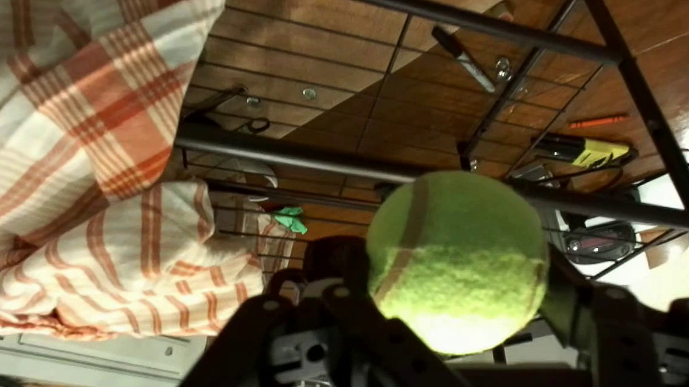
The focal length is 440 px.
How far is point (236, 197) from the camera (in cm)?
54.7
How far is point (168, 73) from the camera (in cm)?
20.7
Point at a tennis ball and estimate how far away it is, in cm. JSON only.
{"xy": [455, 238], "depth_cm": 12.8}
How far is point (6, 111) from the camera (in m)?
0.192
